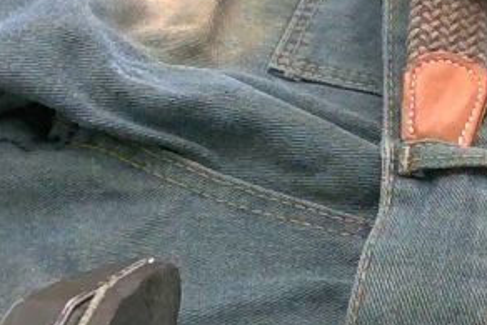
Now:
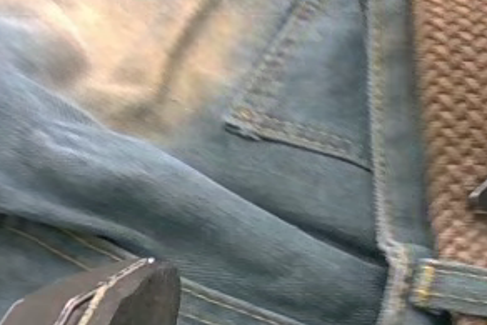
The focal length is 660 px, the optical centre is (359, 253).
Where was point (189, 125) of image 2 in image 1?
[236, 64]
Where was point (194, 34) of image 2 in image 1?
out of view
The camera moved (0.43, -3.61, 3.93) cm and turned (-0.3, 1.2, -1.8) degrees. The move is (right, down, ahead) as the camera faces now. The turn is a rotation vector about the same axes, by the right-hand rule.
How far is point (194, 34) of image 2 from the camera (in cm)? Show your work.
Same point in image 1: out of view, so can't triangulate
Depth by eye: about 23.6 cm
